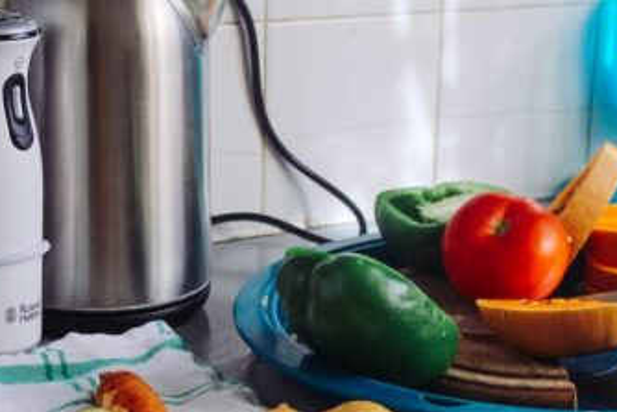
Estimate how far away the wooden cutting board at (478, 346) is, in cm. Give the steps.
Endpoints: (401, 270), (577, 399)
True span ≈ 13.1 cm
Span in the image = √((577 − 401)² + (399 − 270)²) = 218 px
Focal length ≈ 1760 px
Distance = focal length × true span ÷ span in the image = 1760 × 13.1 ÷ 218 = 105.8 cm
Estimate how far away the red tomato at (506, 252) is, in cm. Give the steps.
Endpoints: (442, 245), (571, 245)
True span ≈ 8.8 cm
Span in the image = 571 − 442 = 129 px
Distance = focal length × true span ÷ span in the image = 1760 × 8.8 ÷ 129 = 120.1 cm
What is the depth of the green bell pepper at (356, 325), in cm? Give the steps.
Endpoints: (275, 281), (456, 353)
True span ≈ 11.5 cm
Span in the image = √((456 − 275)² + (353 − 281)²) = 195 px
Distance = focal length × true span ÷ span in the image = 1760 × 11.5 ÷ 195 = 103.8 cm
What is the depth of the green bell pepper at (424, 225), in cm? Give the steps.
Endpoints: (380, 192), (505, 191)
True span ≈ 9.1 cm
Span in the image = √((505 − 380)² + (192 − 191)²) = 125 px
Distance = focal length × true span ÷ span in the image = 1760 × 9.1 ÷ 125 = 128.1 cm
